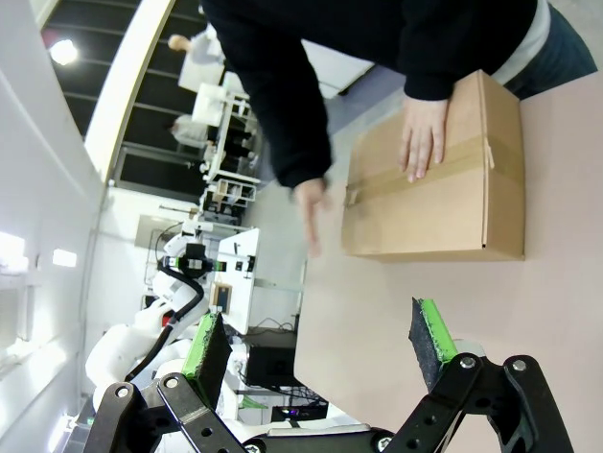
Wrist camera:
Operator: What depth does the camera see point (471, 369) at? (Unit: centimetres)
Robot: about 9.2 cm
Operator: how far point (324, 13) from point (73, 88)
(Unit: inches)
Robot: about 192.8 in
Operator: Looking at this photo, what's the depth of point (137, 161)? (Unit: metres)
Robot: about 4.599 m
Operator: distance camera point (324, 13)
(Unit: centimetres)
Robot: about 48.2 cm
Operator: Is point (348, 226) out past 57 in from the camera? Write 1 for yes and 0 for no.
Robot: 0
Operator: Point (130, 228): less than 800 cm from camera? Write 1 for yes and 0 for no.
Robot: 1
